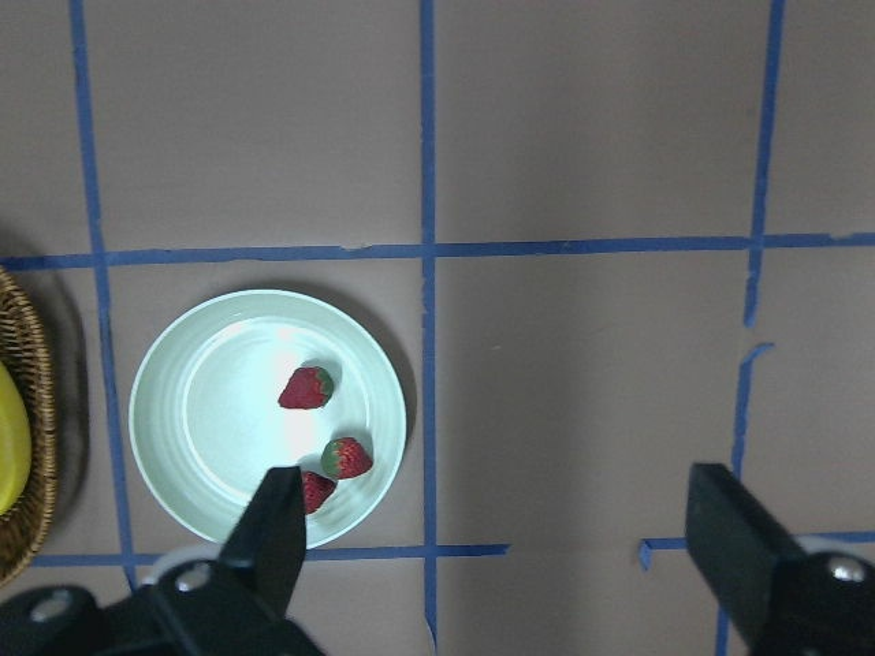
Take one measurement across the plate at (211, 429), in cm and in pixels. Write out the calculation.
Physical size ≈ 19.5 cm
Edges: (131, 408), (405, 425)
Size in pixels = √((405 − 131)² + (425 − 408)²) = 275 px
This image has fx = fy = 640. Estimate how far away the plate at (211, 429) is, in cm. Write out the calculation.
Depth = focal length × physical size / size in pixels = 640 × 19.5 / 275 = 45.4 cm
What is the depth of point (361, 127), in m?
0.443
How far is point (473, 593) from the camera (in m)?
0.511
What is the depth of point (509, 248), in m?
0.461
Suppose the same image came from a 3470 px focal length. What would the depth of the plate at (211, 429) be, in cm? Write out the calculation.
Depth = focal length × physical size / size in pixels = 3470 × 19.5 / 275 = 246.1 cm
